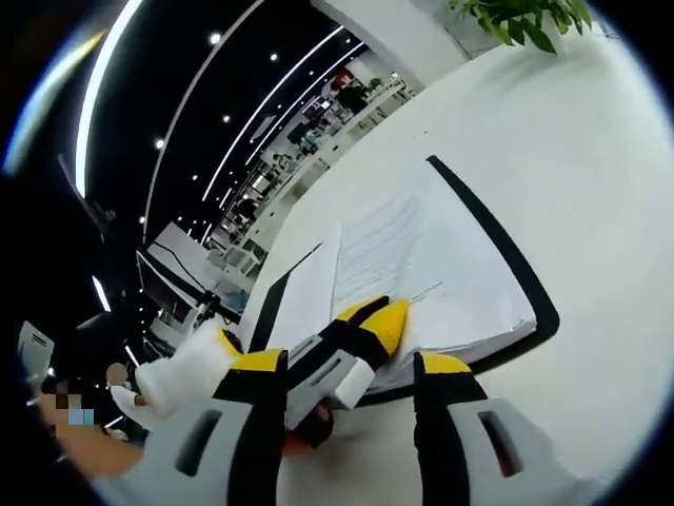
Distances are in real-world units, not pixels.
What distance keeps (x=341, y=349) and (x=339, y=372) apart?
2.2 cm

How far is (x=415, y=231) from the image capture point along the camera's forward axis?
0.739 feet

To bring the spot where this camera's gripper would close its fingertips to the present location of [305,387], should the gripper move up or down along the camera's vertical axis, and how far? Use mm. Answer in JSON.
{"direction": "down", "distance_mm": 20}

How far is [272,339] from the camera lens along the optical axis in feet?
1.170

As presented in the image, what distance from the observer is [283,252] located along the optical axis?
686 millimetres

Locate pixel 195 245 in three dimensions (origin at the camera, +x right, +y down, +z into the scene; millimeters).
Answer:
(-3433, -318, 4237)

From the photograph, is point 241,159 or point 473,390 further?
point 241,159

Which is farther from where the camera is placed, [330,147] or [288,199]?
[288,199]

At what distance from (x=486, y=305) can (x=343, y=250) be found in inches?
9.38

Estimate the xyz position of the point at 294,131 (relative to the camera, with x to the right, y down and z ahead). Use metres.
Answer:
(-1.331, -3.301, 4.970)

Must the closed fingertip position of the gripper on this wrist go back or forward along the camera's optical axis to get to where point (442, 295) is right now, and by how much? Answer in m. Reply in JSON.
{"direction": "forward", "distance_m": 0.025}

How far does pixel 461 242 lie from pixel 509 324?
3.28 inches

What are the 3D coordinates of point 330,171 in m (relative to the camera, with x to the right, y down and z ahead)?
(-0.073, -0.405, 0.971)

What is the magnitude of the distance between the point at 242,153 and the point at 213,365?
21.397 ft

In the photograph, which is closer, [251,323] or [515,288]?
[515,288]

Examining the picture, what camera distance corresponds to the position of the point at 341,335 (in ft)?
0.572

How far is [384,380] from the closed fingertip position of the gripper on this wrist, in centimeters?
3.9

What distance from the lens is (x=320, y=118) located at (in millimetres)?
4146

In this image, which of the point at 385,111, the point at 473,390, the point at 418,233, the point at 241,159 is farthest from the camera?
the point at 241,159

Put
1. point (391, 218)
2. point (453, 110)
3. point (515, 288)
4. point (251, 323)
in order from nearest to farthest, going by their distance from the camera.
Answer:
point (515, 288) → point (391, 218) → point (453, 110) → point (251, 323)

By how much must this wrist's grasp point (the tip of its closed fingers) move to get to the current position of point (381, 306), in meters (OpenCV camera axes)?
(0.028, -0.020, 0.068)

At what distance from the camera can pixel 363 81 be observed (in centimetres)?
467.9

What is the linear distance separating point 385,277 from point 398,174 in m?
0.241

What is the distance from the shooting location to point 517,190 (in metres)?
0.156

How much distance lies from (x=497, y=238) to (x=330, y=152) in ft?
7.666

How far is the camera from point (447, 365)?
90 mm

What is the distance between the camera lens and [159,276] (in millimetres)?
431
